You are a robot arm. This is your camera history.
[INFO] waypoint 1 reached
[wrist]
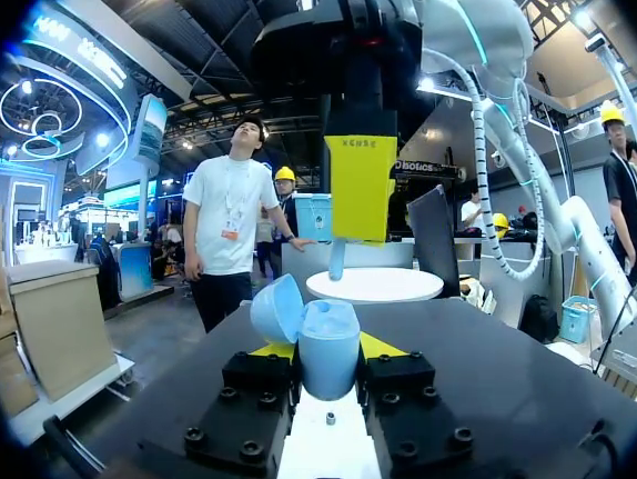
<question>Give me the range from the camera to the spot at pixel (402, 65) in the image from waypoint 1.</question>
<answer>3.5 inches</answer>
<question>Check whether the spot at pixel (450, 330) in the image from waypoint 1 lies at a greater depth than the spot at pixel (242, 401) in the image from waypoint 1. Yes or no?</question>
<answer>yes</answer>
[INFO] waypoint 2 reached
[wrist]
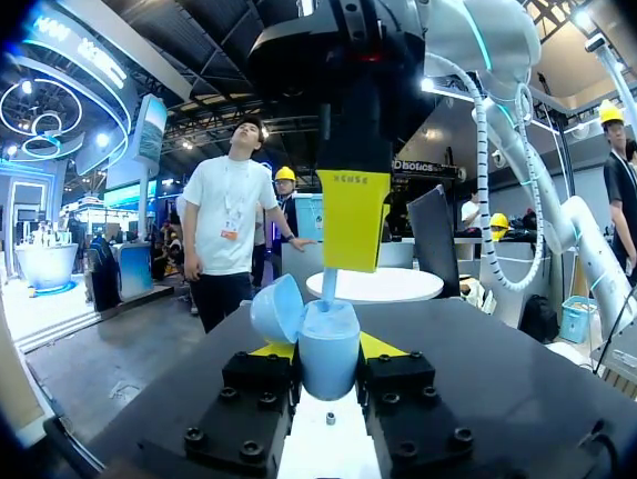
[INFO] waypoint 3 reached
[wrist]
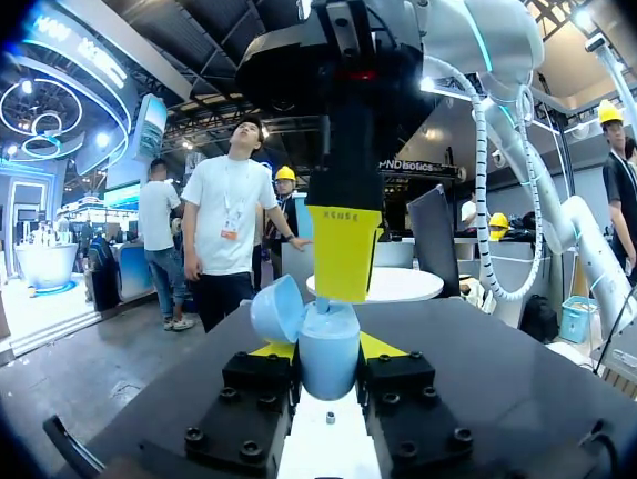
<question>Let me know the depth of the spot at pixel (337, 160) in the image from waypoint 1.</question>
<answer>3.2 inches</answer>
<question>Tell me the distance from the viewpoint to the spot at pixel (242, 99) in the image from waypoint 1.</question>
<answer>206.4 inches</answer>
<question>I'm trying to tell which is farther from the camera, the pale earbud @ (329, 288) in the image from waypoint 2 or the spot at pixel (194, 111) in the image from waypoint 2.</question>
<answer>the spot at pixel (194, 111) in the image from waypoint 2</answer>
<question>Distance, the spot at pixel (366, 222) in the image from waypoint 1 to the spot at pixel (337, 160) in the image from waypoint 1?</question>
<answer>1.0 inches</answer>
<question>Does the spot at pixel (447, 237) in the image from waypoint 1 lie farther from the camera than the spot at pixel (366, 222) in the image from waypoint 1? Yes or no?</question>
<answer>yes</answer>
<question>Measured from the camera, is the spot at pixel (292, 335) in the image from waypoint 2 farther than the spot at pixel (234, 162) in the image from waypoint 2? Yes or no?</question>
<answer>no</answer>
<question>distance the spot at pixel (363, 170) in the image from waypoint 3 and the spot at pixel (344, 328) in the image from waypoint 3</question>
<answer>2.4 inches</answer>
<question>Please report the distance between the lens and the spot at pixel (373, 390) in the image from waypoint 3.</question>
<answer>2.7 inches</answer>
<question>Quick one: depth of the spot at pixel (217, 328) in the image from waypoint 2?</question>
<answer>18.2 inches</answer>
